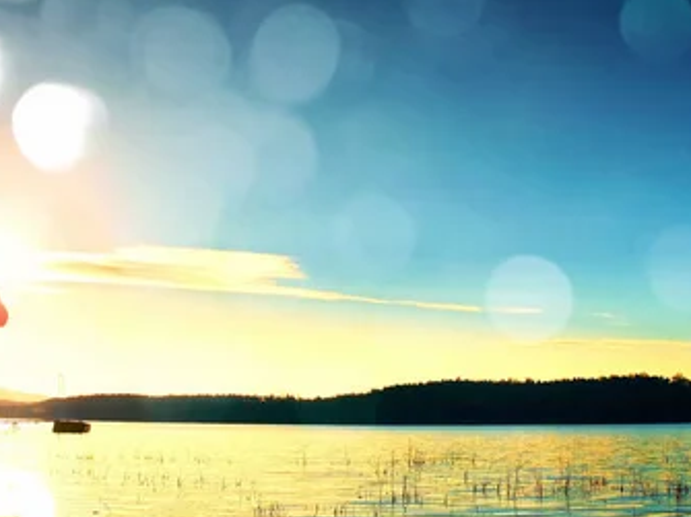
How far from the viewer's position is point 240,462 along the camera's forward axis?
4527 centimetres

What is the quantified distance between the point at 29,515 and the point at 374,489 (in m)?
13.9

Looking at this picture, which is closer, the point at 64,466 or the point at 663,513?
the point at 663,513

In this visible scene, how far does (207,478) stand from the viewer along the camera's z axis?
33.6 m

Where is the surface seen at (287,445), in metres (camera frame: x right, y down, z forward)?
(-4.83, 15.78, 69.47)

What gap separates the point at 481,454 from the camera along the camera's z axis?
52730mm

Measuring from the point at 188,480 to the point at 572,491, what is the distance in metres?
14.5

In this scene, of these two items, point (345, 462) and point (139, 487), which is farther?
point (345, 462)

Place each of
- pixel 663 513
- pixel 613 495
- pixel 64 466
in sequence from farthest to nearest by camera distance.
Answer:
pixel 64 466 > pixel 613 495 > pixel 663 513

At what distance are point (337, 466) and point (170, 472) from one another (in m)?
8.99

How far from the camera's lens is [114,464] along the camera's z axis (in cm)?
4303

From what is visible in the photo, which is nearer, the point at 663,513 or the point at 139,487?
the point at 663,513

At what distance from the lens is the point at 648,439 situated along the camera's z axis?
72.9 metres

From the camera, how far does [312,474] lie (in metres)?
36.4

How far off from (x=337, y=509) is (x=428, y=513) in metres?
2.55

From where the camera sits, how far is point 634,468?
37.4 metres

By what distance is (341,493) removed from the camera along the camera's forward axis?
1089 inches

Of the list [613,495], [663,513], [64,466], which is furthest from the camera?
[64,466]

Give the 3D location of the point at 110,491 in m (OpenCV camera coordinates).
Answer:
(-7.83, 7.78, 27.58)

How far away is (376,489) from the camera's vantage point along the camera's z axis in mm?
28987

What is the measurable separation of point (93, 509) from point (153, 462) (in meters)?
24.5

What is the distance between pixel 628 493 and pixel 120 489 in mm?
17122

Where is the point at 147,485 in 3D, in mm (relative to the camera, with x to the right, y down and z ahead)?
(-7217, 8299, 30205)
